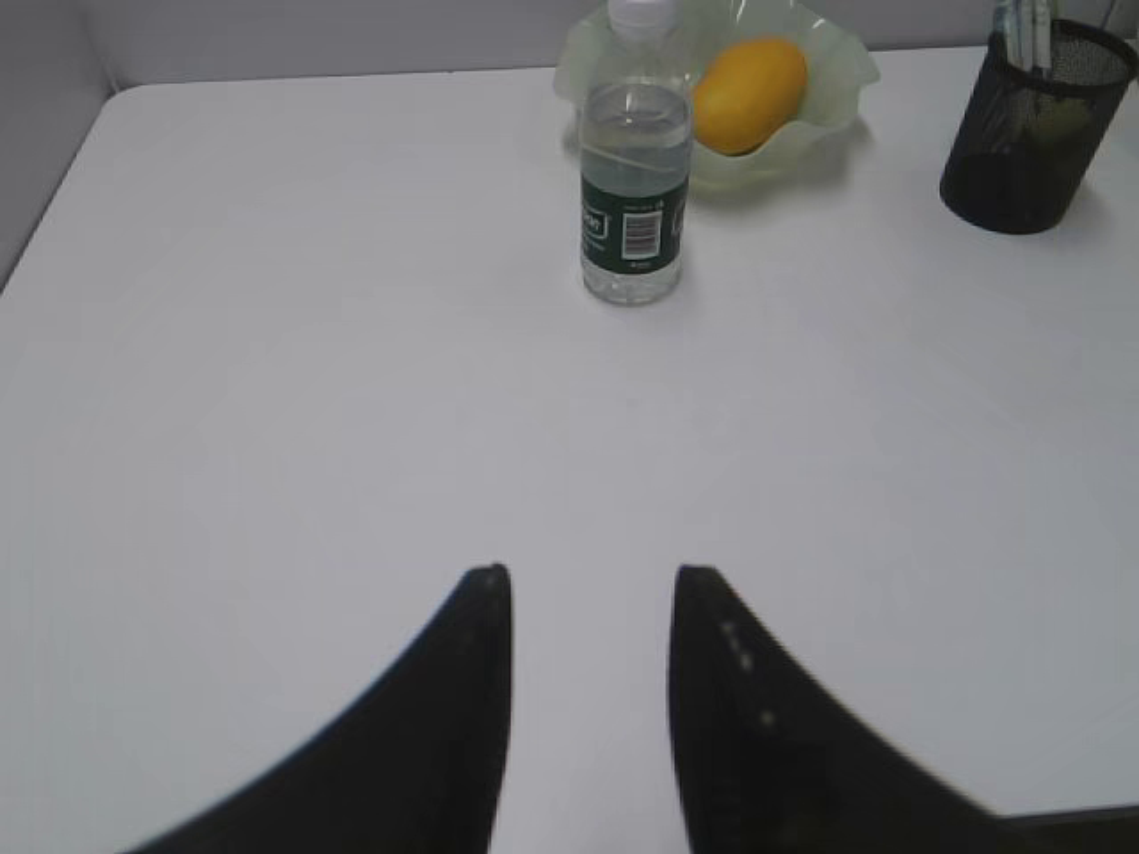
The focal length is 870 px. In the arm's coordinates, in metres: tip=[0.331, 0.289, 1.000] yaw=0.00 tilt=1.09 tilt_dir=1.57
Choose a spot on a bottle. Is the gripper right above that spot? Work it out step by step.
Bottle: at (636, 187)
Spot straight below the gripper: below the picture
Offset right in the picture: about 0.028 m
Offset up in the picture: about 0.312 m
Picture right, in the arm's axes = (cos(yaw), sin(yaw)) = (cos(0.00), sin(0.00)) = (1.000, 0.000)
Picture up, in the arm's axes = (-sin(yaw), cos(yaw)) = (0.000, 1.000)
Move = offset right * picture right + offset up * picture up = 0.028 * (1.000, 0.000) + 0.312 * (0.000, 1.000) = (0.028, 0.312) m
Goal = tip + move = (0.331, 0.289) + (0.028, 0.312) = (0.359, 0.601) m
Distance to move = sqrt(0.028^2 + 0.312^2) = 0.313 m
Lined up (within 0.02 m)? 0.313 >= 0.02, so no
